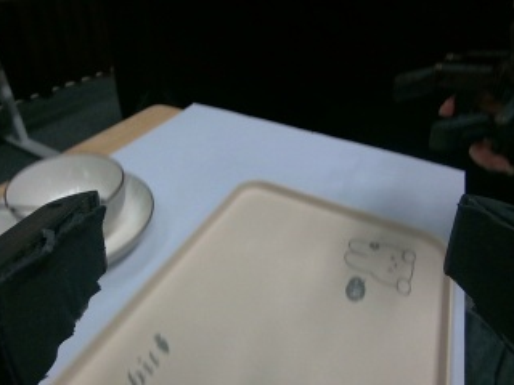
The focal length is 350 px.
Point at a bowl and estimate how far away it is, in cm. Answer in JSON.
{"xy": [66, 174], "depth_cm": 39.6}
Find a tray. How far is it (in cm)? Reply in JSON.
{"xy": [301, 295], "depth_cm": 34.0}
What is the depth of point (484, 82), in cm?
31.4
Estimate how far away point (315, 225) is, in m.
0.424
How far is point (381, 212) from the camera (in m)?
0.451
